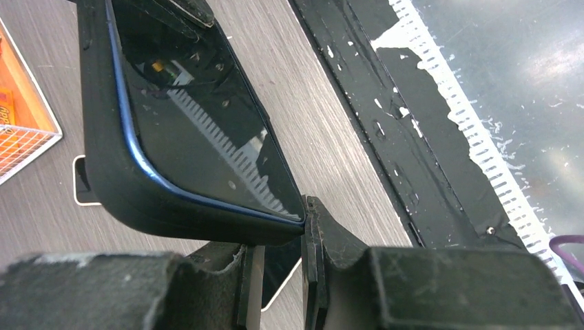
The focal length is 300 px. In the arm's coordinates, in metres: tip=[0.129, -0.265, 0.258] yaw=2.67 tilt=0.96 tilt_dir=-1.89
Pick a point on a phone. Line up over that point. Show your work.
Phone: at (84, 196)
Where the gripper would land: (285, 202)
Error right in the image: about -0.361 m
Error up in the image: about -0.007 m (as if seen from straight overhead; perspective puts the point's pixel above the landing spot)
Image right, in the arm's axes = (cos(yaw), sin(yaw)) = (cos(2.67), sin(2.67)) = (-0.891, 0.454)
Image up, in the arm's axes = (-sin(yaw), cos(yaw)) = (-0.454, -0.891)
Move = error right * image right + error up * image up = -0.361 * (-0.891, 0.454) + (-0.007) * (-0.454, -0.891) = (0.325, -0.158) m
Goal = tip + move = (0.129, -0.265) + (0.325, -0.158) = (0.454, -0.423) m
Length of the move = sqrt(0.325^2 + (-0.158)^2) = 0.361 m
Lined up already (within 0.02 m)? 0.361 >= 0.02, so no
